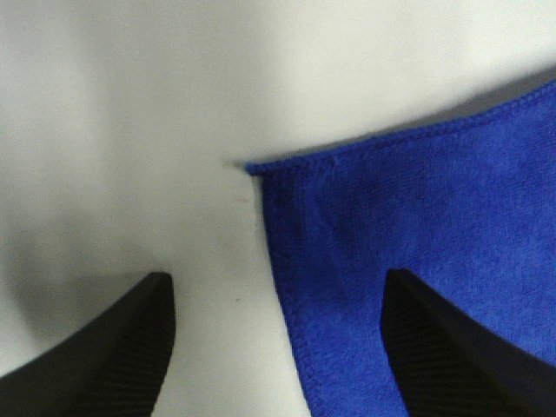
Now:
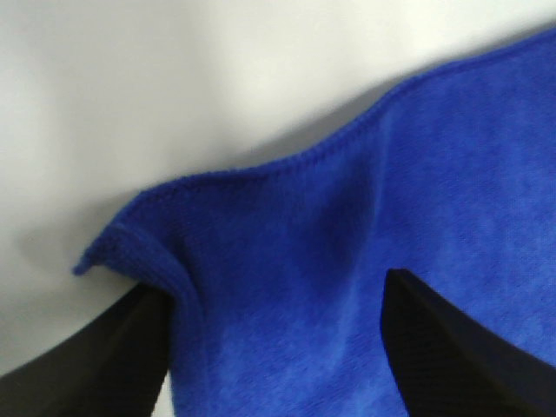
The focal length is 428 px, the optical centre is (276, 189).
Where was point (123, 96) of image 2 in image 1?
[387, 45]
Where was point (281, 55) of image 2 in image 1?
[514, 20]
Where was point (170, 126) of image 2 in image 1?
[416, 75]
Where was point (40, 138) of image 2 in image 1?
[320, 74]
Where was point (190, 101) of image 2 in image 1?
[435, 54]
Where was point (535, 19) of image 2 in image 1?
out of view
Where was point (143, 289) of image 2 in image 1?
on the gripper
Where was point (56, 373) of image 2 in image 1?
on the gripper
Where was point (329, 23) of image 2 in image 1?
out of view
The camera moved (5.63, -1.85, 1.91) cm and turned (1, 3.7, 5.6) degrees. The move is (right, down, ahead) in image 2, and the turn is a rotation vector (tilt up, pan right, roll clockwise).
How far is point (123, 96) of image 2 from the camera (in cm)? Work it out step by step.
Same point in image 1: (387, 45)
Lens distortion: small
Without the rotation = (387, 45) rotated by (-1, -3.7, -5.6) degrees = (344, 47)
Parallax in x = 344 - 123 = 221 px
Pixels from centre = 344 - 276 = 68 px
Depth = (focal length × move right - pixels from centre × move ahead) / parallax = (428 × 5.63 - 68 × 1.91) / 221 = (2409.64 - 129.88) / 221 = 2279.76 / 221 = 10.3 cm
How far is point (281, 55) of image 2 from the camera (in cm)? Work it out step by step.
Same point in image 1: (514, 20)
Lens distortion: small
Without the rotation = (514, 20) rotated by (-1, -3.7, -5.6) degrees = (461, 14)
Parallax in x = 461 - 281 = 180 px
Pixels from centre = 461 - 276 = 185 px
Depth = (focal length × move right - pixels from centre × move ahead) / parallax = (428 × 5.63 - 185 × 1.91) / 180 = (2409.64 - 353.35) / 180 = 2056.29 / 180 = 11.4 cm
